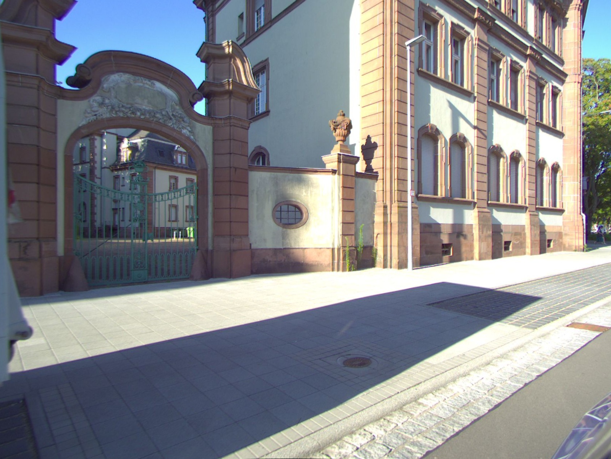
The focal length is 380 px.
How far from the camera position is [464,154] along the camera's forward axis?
15300 mm

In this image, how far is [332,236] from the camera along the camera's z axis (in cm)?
1150

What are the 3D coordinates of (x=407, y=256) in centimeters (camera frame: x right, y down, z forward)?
(335, 84, 1262)

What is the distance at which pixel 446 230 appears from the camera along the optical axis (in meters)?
14.6

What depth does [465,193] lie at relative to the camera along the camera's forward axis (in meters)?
15.9

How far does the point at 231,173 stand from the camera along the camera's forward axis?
10.1 m

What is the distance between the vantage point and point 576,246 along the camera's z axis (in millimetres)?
22583

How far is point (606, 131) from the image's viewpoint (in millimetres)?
46216

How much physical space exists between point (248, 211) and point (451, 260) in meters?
8.44

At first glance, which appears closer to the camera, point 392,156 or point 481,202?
point 392,156

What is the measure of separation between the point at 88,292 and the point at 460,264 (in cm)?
1156

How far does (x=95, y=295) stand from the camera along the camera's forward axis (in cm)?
734

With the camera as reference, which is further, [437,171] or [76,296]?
[437,171]

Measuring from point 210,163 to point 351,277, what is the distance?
478cm

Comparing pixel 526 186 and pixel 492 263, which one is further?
pixel 526 186

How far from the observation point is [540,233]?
778 inches

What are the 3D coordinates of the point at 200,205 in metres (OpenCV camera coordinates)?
(-2.83, -0.61, 10.07)

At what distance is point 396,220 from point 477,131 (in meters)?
6.63

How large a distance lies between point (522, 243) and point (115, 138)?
183 ft

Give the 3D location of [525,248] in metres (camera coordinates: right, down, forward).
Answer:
(10.81, 0.87, 19.06)

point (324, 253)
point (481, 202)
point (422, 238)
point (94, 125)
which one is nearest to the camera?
point (94, 125)

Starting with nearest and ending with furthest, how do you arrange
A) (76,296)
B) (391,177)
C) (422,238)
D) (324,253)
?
(76,296)
(324,253)
(391,177)
(422,238)

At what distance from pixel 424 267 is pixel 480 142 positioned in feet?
22.7
